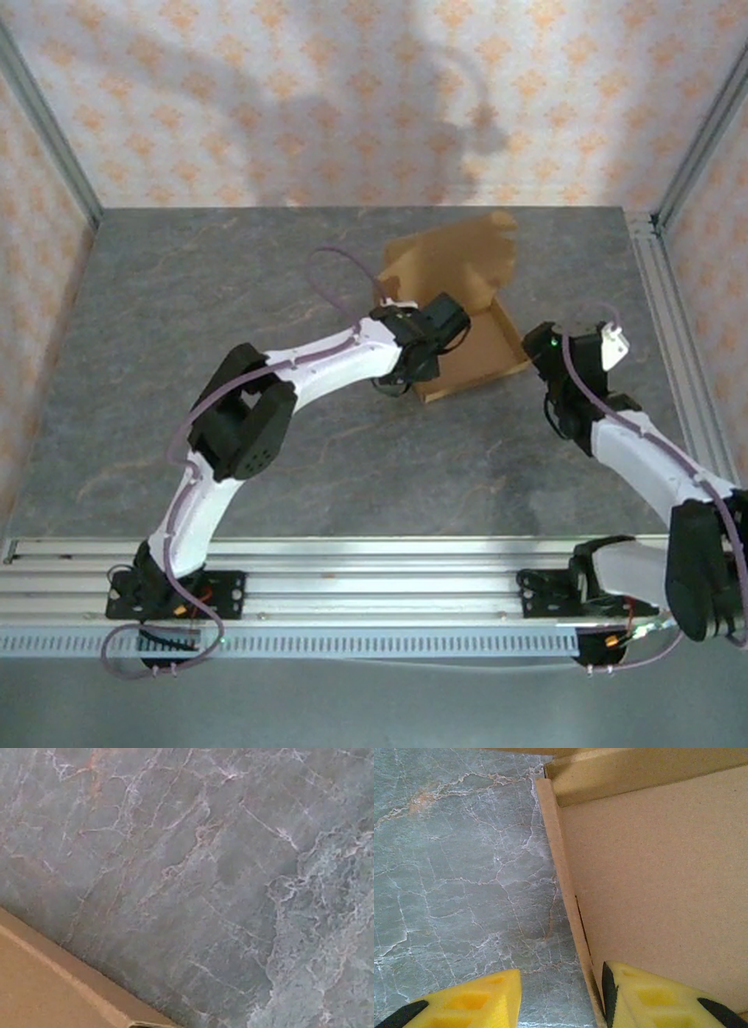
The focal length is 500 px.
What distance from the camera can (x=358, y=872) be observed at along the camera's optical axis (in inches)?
7.42

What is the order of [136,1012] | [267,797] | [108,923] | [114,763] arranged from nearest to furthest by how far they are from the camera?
[136,1012] → [267,797] → [108,923] → [114,763]

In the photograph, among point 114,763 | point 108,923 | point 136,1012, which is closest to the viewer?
point 136,1012

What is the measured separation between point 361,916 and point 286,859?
0.035 m

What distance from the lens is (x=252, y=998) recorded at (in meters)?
0.195

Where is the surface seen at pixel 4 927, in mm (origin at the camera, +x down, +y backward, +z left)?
(17, -205, 78)

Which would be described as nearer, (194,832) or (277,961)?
(277,961)

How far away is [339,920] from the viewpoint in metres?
0.187

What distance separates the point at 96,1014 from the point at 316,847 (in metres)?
0.118

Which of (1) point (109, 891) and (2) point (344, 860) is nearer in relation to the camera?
(2) point (344, 860)

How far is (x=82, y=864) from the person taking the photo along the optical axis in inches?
9.78

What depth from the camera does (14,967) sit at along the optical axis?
25.2cm

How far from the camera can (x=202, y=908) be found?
213 millimetres

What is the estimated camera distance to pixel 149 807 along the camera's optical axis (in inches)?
9.36

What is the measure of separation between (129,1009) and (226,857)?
76 mm

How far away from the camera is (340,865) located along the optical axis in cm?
19.2

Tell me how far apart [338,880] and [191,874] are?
0.060 m

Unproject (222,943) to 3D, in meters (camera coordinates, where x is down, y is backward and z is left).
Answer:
(0.022, -0.205, -0.014)

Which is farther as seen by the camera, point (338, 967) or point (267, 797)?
point (267, 797)

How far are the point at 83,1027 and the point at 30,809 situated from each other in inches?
5.01

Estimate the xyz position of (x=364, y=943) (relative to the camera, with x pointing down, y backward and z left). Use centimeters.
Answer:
(1.9, -18.2, -6.1)

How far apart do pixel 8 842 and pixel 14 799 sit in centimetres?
2.7

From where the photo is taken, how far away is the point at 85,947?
235mm
